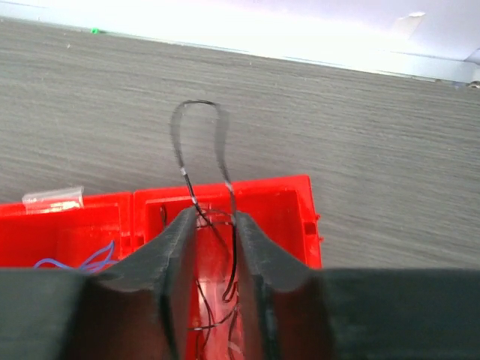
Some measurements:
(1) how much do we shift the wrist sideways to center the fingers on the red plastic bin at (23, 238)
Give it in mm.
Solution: left: 157 mm
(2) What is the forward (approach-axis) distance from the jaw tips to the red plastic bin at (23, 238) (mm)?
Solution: 47 mm
